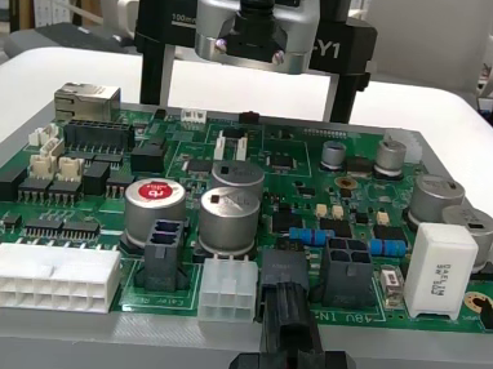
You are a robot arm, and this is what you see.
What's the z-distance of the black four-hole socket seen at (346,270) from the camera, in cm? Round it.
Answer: ~14 cm
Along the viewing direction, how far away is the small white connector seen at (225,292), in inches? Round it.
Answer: ~5 in
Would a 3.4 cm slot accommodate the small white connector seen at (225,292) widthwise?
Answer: yes
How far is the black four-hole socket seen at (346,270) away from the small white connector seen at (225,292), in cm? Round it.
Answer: ~3 cm
